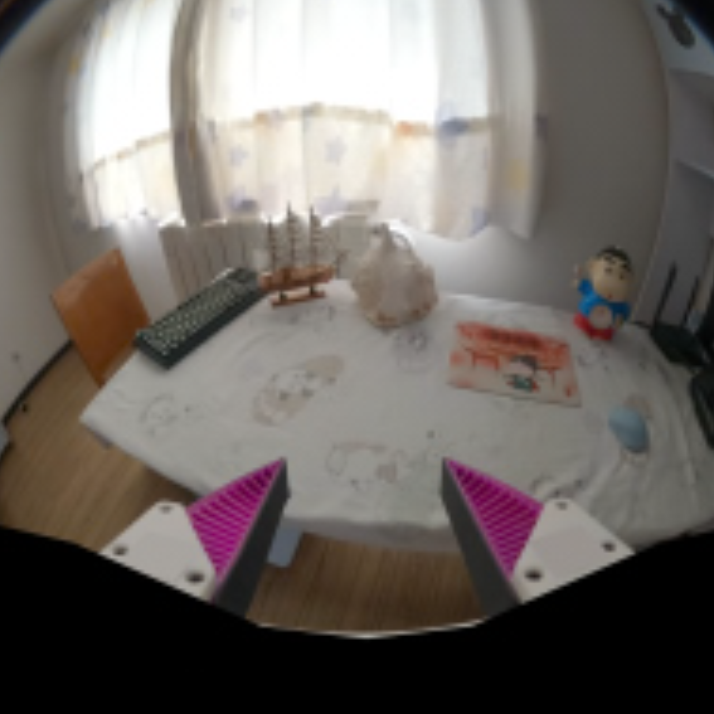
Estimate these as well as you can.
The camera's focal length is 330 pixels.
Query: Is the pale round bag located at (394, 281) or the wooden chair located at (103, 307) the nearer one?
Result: the pale round bag
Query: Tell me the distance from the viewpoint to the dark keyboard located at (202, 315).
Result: 25.7in
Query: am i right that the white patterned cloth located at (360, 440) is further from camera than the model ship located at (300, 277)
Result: no
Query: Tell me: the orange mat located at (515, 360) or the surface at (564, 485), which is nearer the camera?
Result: the surface at (564, 485)
